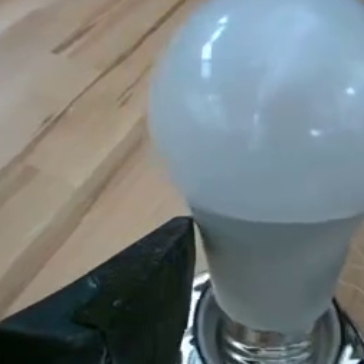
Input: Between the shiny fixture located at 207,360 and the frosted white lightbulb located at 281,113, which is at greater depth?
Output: The shiny fixture
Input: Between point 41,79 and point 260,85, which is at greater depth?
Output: Point 41,79
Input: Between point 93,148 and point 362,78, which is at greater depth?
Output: Point 93,148
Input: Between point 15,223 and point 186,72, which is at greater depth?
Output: Point 15,223
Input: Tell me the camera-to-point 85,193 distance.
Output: About 24.8 cm
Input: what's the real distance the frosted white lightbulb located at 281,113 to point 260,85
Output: About 0.5 cm
